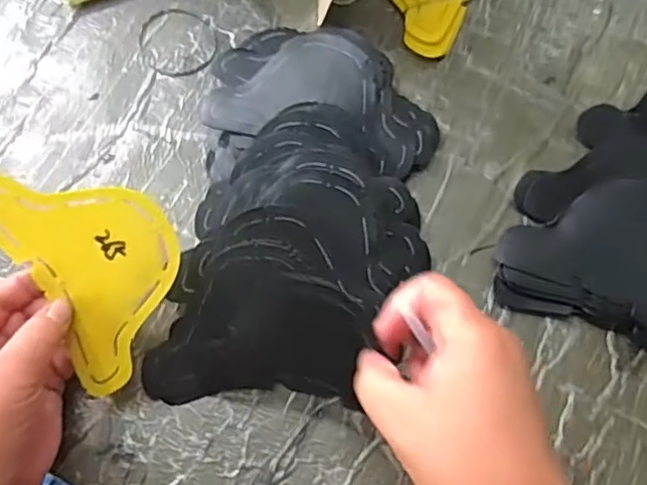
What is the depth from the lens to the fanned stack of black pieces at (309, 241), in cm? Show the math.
Edge pixels: (350, 31), (263, 391)
Actual span across the view ≈ 23.8 cm
Apparent span = √((350 − 263)² + (391 − 31)²) = 370 px
Focal length ≈ 610 px
Depth = focal length × actual span / apparent span = 610 × 23.8 / 370 = 39.2 cm
